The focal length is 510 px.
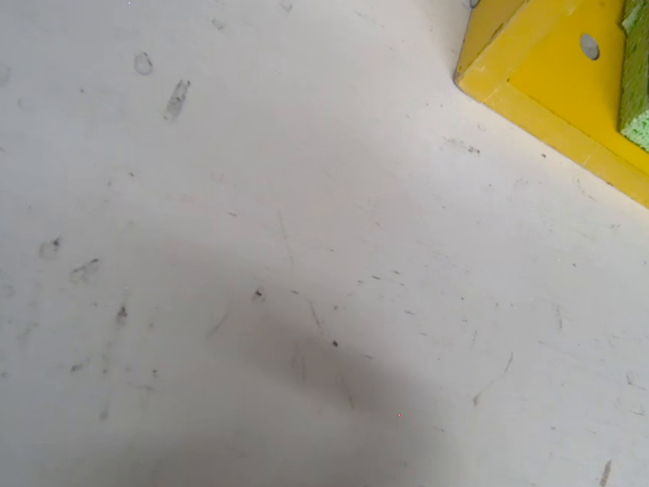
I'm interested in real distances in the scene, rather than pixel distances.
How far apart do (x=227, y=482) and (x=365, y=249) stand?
0.064 meters

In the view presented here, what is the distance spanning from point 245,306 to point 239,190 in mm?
28

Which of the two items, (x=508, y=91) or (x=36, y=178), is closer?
(x=36, y=178)

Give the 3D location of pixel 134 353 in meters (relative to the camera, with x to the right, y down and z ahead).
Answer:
(-0.040, 0.023, 0.117)

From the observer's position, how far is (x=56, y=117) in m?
0.128

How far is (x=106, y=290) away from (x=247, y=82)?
0.062 meters

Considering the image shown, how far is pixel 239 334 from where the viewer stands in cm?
12.4

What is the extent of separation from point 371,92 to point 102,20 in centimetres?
7.0

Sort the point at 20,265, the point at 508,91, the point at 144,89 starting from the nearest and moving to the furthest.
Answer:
1. the point at 20,265
2. the point at 144,89
3. the point at 508,91

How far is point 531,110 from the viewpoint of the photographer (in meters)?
0.165

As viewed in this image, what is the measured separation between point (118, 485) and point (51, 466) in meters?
0.013

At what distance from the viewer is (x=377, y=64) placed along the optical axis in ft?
0.532

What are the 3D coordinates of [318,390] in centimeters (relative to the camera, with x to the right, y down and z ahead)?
(-0.1, 3.4, 12.5)

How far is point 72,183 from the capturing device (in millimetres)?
125

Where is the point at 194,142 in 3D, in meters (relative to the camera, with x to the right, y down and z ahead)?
(-0.031, -0.022, 0.136)

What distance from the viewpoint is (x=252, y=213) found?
0.135 metres

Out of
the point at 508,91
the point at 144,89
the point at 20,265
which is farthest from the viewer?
the point at 508,91

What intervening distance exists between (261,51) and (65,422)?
0.099 metres

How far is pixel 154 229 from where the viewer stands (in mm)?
126

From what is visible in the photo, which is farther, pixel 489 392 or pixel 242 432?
pixel 489 392

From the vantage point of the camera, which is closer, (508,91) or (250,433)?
(250,433)

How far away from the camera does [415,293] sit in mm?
141

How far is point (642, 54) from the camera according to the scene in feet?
0.562
